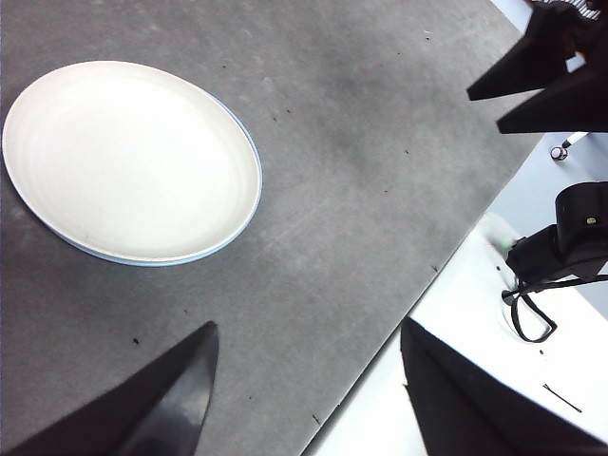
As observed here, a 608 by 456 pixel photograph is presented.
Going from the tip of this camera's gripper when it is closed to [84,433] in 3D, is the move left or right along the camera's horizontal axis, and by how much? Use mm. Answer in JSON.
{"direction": "left", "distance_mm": 38}

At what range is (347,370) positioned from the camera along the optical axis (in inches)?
15.50

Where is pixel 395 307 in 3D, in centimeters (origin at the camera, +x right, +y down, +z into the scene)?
(8.8, 8.2, 44.7)

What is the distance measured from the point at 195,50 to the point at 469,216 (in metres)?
0.39

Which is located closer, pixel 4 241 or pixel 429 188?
pixel 4 241

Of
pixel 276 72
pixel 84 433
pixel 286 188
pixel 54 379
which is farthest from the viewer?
pixel 276 72

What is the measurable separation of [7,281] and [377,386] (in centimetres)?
31.3

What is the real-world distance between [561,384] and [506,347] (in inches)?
3.21

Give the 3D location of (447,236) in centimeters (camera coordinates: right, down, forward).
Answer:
(16.7, 0.9, 52.6)

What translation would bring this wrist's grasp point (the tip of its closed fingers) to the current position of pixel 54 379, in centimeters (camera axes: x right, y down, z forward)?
(-17.8, 7.5, 17.6)

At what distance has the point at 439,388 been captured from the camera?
0.09m

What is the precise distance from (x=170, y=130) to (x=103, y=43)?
120mm

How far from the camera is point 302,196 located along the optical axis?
46.1cm

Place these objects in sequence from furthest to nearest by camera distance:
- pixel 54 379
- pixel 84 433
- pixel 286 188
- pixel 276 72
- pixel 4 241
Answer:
pixel 276 72, pixel 286 188, pixel 4 241, pixel 54 379, pixel 84 433

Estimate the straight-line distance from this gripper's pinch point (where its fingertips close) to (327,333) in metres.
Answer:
0.29

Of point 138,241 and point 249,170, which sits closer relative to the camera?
point 138,241

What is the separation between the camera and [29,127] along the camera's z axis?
0.35 m

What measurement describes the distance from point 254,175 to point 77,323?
20.1cm

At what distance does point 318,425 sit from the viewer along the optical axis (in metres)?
0.36

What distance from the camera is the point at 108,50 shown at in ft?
1.44

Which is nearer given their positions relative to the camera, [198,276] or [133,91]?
[198,276]

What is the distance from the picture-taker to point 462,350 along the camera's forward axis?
455 millimetres

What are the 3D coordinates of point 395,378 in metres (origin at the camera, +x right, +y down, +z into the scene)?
(0.080, 0.142, 0.410)

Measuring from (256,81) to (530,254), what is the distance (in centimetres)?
37.7

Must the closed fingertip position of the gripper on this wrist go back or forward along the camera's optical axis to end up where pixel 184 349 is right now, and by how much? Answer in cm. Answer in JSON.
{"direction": "back", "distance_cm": 2.1}

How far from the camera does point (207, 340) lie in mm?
108

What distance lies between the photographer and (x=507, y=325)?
0.50 metres
